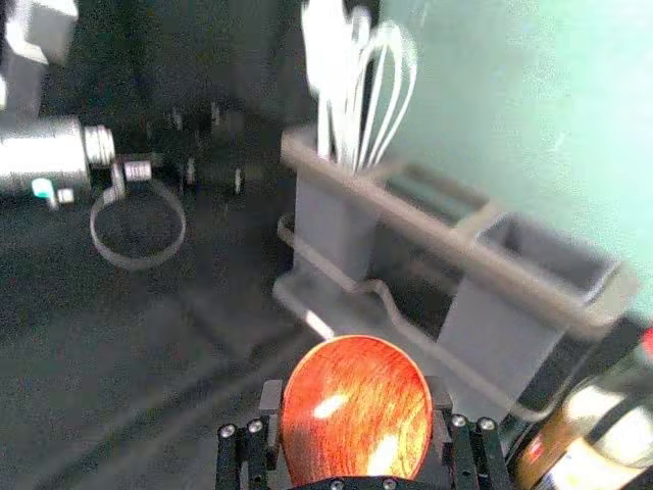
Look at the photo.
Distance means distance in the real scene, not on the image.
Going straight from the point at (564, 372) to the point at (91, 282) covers 0.452 m.
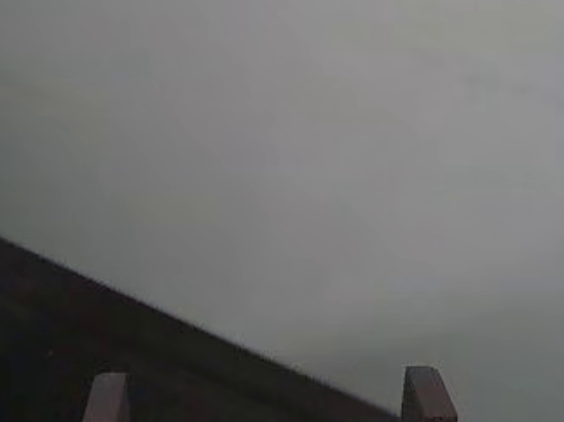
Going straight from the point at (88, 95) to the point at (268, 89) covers 0.173 m.
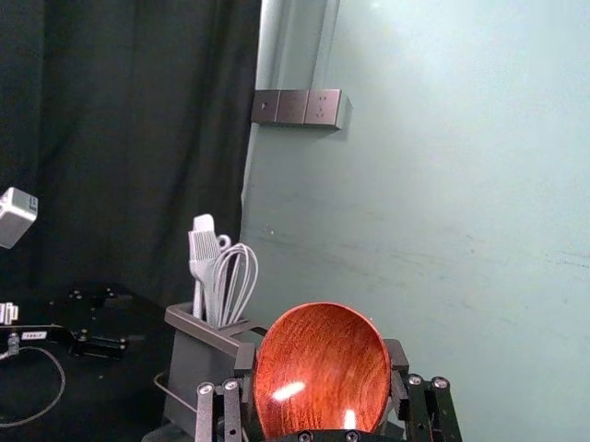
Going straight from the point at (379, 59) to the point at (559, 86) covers 0.363 m.
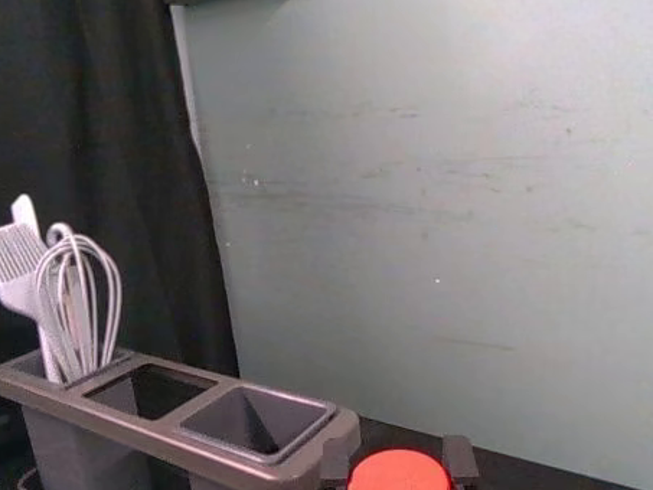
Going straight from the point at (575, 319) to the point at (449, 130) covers 0.292 m.
